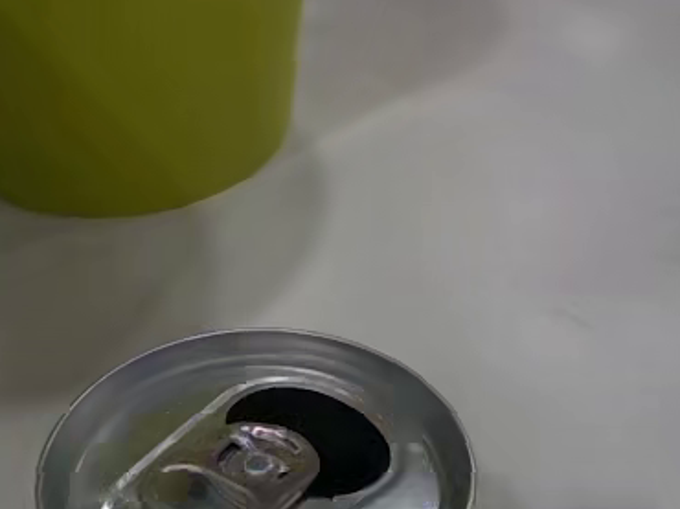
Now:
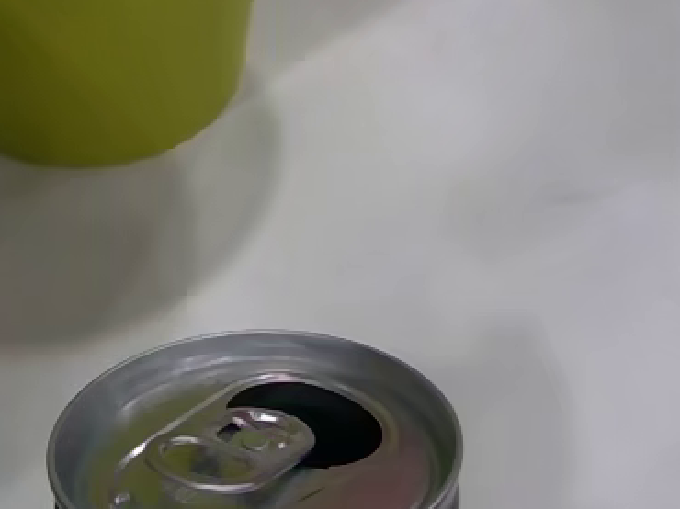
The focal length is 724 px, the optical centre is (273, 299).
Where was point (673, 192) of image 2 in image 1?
out of view
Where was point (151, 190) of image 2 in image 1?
[175, 240]
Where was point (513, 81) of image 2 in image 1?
[594, 137]
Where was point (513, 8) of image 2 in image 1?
[586, 71]
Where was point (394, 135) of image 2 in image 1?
[458, 187]
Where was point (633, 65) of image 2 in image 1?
out of view
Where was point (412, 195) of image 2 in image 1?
[482, 247]
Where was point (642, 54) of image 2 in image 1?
out of view
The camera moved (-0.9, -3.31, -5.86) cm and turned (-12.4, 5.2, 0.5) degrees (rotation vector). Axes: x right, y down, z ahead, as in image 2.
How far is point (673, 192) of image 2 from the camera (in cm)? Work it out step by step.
In image 1: out of view, so can't triangulate
Depth by eye: about 34.8 cm
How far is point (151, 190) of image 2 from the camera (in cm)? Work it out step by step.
In image 1: (175, 240)
Lens distortion: small
Corrected for the turn = (175, 240) rotated by (12.4, -5.2, -0.5) degrees = (100, 75)
Shift in y = 75 - 190 = -115 px
Pixels from centre = 75 - 299 = -224 px
Depth = (focal length * move down - pixels from centre * move ahead) / shift = (724 * (-3.31) - (-224) * (-5.86)) / (-115) = (-2396.44 - 1312.64) / (-115) = -3709.08 / (-115) = 32.3 cm
